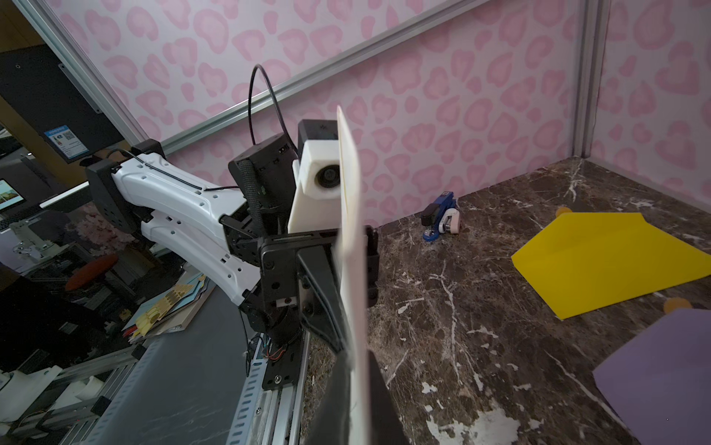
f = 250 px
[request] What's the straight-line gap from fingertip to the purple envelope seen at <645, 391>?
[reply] 39.1 cm.
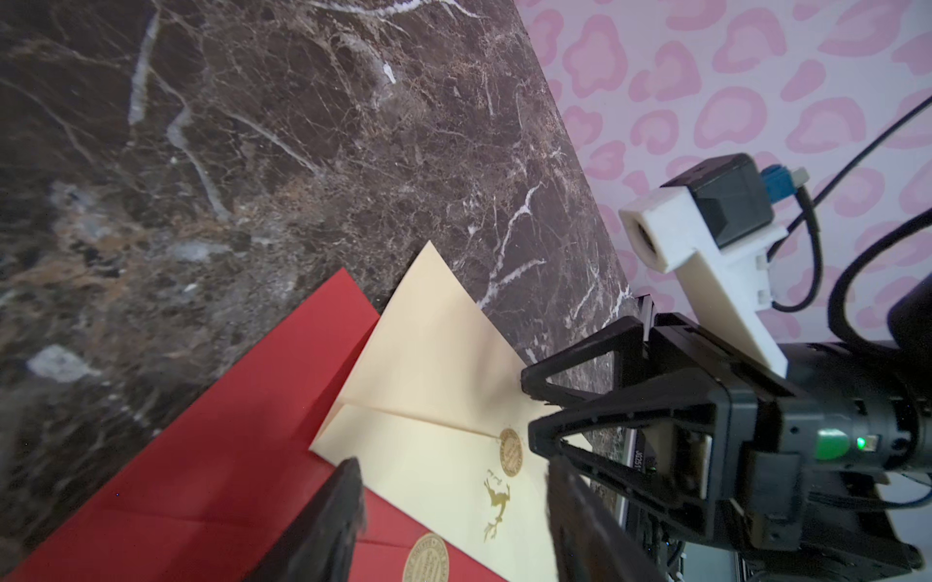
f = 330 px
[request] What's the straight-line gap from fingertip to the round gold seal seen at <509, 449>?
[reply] 11.1 cm.
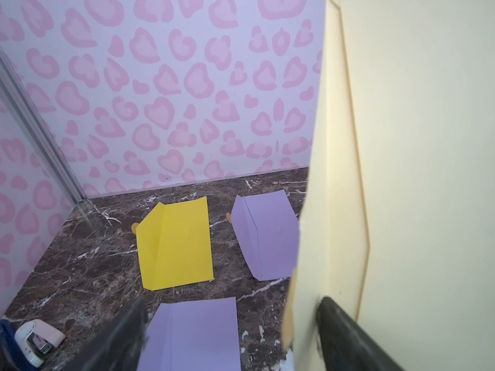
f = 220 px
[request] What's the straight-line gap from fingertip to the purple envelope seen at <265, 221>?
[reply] 39.4 cm.
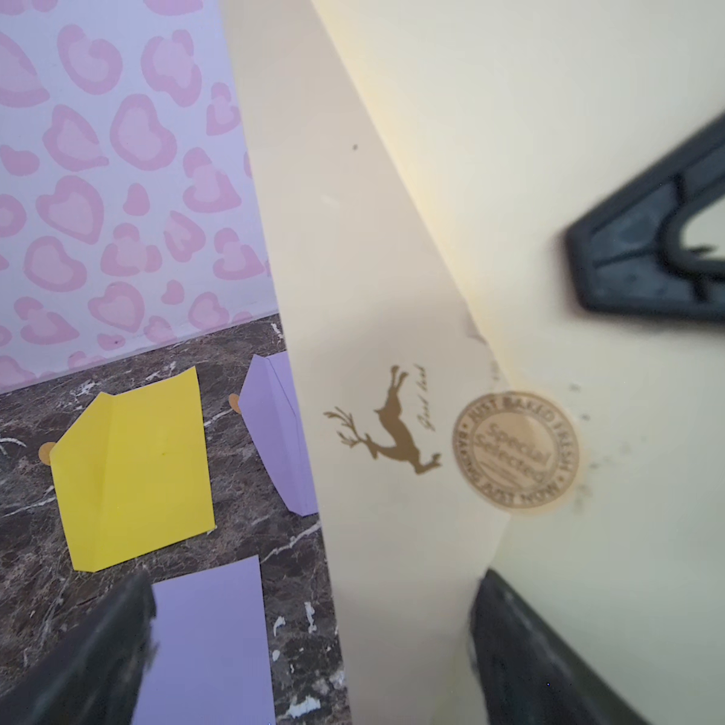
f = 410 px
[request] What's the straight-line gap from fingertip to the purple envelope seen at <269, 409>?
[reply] 35.9 cm.
